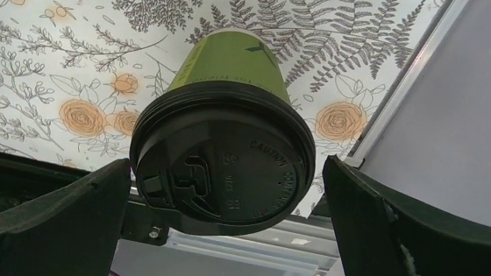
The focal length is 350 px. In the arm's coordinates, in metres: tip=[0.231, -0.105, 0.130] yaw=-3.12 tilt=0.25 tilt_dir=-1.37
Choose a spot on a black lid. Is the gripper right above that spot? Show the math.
Black lid: pixel (223, 152)
Going straight down, the gripper lands at: (227, 160)
Offset right in the picture ≈ -0.002 m
Offset up in the picture ≈ 0.004 m
Picture right, in the arm's axes = (cos(yaw), sin(yaw)) = (cos(-3.12), sin(-3.12)) = (-1.000, -0.022)
Picture up, in the arm's axes = (-sin(yaw), cos(yaw)) = (0.022, -1.000)
Move = offset right × picture right + offset up × picture up = -0.002 × (-1.000, -0.022) + 0.004 × (0.022, -1.000) = (0.002, -0.004) m
Goal = tip + move = (0.231, -0.105) + (0.002, -0.004) = (0.233, -0.109) m
Length of the move = √(0.002² + (-0.004)²) = 0.004 m
Lined up (within 0.02 m)? 0.004 < 0.02, so yes
